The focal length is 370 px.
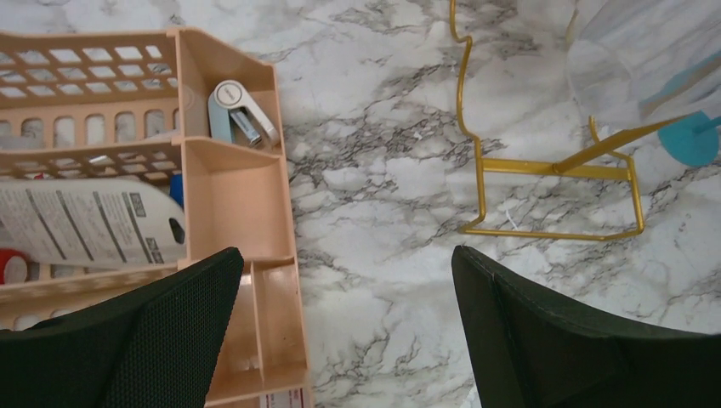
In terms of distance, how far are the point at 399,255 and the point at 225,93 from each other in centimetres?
20.3

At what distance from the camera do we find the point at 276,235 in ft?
0.946

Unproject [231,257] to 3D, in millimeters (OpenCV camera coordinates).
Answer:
(-50, 18, 138)

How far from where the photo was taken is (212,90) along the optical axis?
1.050 ft

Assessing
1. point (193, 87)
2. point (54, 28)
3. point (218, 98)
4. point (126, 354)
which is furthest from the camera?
point (54, 28)

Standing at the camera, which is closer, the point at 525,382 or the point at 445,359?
the point at 525,382

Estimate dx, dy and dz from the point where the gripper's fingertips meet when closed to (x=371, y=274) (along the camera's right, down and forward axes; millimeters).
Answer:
(14, 39, 171)

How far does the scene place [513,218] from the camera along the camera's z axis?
35.0cm

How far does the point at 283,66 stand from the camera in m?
0.354

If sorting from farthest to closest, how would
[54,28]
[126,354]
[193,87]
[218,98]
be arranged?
1. [54,28]
2. [218,98]
3. [193,87]
4. [126,354]

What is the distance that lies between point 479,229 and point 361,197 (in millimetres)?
113

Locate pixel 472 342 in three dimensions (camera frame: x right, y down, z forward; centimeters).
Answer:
(3.7, 4.6, 12.6)

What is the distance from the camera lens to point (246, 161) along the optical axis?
28.5 cm

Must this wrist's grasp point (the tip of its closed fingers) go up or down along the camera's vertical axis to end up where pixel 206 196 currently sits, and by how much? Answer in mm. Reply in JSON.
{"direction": "up", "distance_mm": 27}

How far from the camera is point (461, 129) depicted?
0.359 meters

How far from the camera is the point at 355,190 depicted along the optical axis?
335 mm

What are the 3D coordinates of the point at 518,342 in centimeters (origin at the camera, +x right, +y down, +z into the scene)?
(3.8, 3.3, 8.9)

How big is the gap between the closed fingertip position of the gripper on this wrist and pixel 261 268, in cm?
15.0

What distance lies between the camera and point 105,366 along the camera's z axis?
0.070 meters

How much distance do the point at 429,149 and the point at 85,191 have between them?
0.277m

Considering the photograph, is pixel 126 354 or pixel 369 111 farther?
pixel 369 111

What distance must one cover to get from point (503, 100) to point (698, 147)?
0.226 meters

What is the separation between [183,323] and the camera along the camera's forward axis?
100 millimetres

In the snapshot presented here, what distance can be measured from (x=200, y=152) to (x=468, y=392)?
28.6 centimetres

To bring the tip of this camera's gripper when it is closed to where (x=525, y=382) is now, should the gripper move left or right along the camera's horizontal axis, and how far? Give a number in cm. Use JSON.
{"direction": "right", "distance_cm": 4.5}

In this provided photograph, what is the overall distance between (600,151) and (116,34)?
35.1cm

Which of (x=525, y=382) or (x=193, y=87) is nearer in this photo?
(x=525, y=382)
